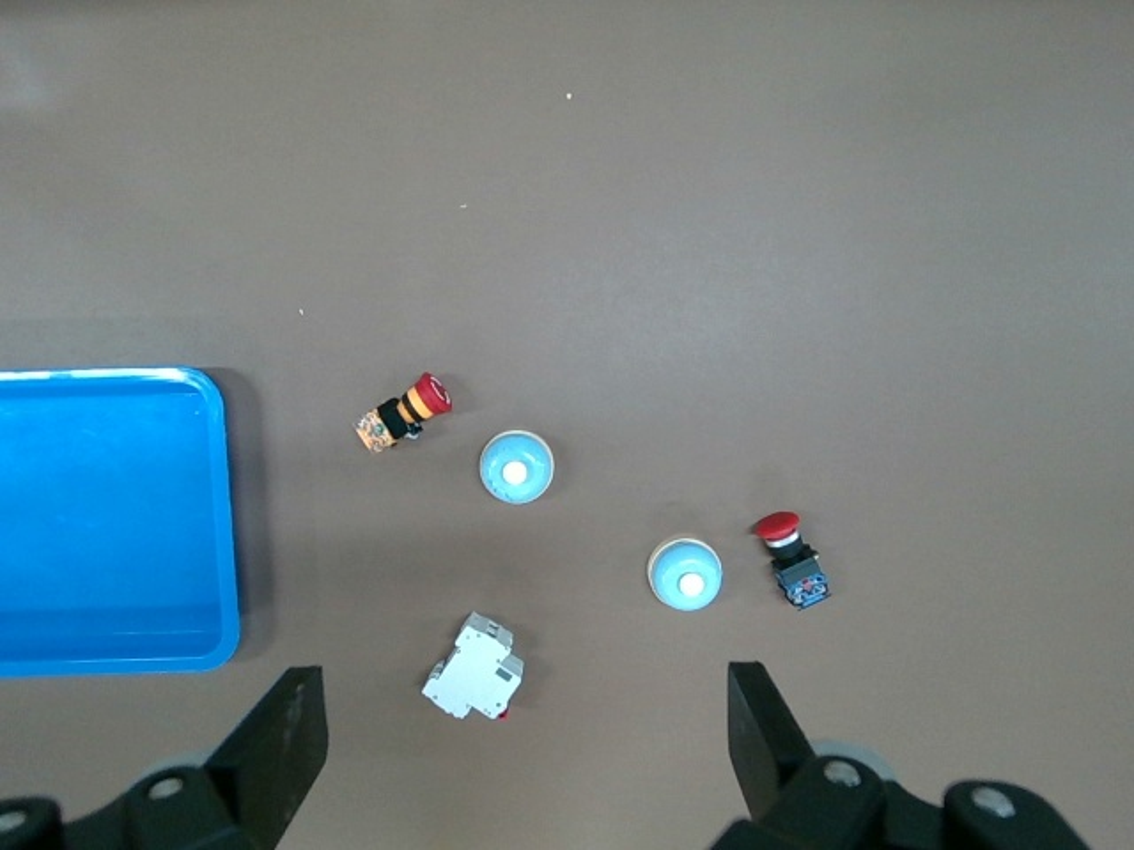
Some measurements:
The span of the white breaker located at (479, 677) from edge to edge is 0.061 metres.
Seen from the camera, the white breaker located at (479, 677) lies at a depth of 0.585 metres.
